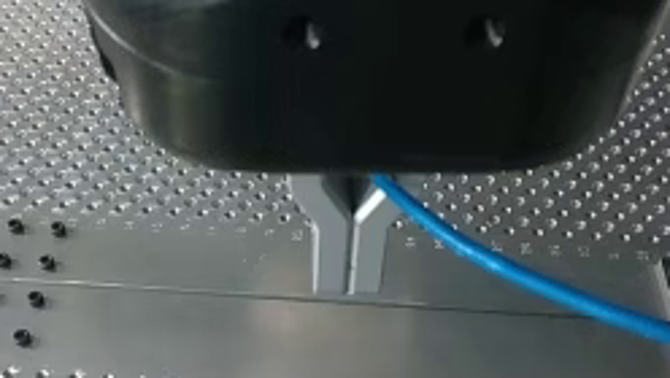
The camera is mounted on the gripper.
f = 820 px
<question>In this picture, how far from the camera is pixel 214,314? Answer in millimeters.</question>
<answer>524 mm</answer>
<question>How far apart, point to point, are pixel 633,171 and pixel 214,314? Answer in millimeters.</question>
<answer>338 mm</answer>
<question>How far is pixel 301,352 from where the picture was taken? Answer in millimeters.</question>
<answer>510 mm</answer>
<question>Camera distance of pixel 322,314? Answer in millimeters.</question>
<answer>530 mm</answer>
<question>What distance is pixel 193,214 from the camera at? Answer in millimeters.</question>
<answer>583 mm</answer>
